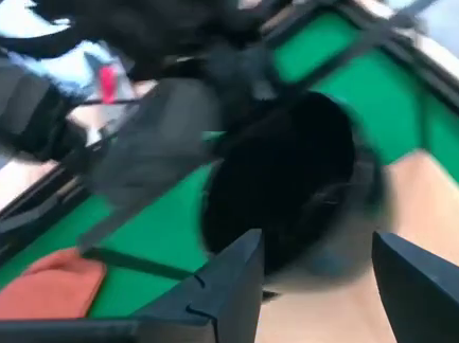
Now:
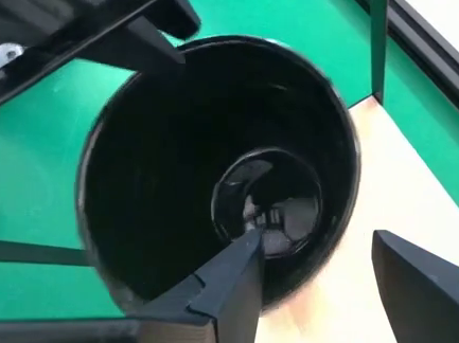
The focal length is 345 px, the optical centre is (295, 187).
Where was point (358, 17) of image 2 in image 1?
[405, 83]
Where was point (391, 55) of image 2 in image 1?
[436, 112]
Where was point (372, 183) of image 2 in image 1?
[428, 219]
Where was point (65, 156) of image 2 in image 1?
[174, 211]
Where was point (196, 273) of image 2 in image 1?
on the gripper
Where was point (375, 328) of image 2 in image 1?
hidden
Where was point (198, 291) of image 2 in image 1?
on the gripper
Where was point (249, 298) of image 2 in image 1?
on the gripper
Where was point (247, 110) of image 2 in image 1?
[327, 169]
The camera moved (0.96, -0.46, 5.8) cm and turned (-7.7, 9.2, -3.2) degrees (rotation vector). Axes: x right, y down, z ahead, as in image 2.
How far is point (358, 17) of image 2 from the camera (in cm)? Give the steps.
In image 1: (405, 83)
Lens distortion: small
Corrected for the turn = (405, 83) rotated by (7.7, -9.2, 3.2) degrees = (357, 40)
Shift in y = 40 - 17 = 23 px
Pixels from centre = 40 - 187 = -147 px
Depth = (focal length · move down - pixels from centre · move ahead) / shift = (345 · (-0.46) - (-147) · 5.8) / 23 = (-158.7 - (-852.6)) / 23 = 693.9 / 23 = 30.2 cm
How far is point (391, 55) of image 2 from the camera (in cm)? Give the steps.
In image 1: (436, 112)
Lens distortion: small
Corrected for the turn = (436, 112) rotated by (7.7, -9.2, 3.2) degrees = (384, 73)
Shift in y = 73 - 55 = 18 px
Pixels from centre = 73 - 187 = -114 px
Depth = (focal length · move down - pixels from centre · move ahead) / shift = (345 · (-0.46) - (-114) · 5.8) / 18 = (-158.7 - (-661.2)) / 18 = 502.5 / 18 = 27.9 cm
